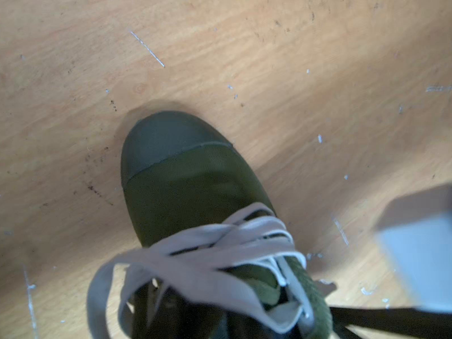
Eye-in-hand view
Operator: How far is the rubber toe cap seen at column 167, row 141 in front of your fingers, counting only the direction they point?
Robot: The rubber toe cap seen at column 167, row 141: 9.0 cm.
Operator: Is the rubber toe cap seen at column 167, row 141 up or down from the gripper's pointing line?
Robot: The gripper should go up.
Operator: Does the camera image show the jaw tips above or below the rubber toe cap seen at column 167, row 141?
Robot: The jaw tips appear below the rubber toe cap seen at column 167, row 141 in the camera image.
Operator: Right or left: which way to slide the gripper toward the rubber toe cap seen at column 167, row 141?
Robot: From what I can see, left.
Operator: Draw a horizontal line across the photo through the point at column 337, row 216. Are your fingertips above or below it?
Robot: The fingertips appear below the point at column 337, row 216 in the photo.
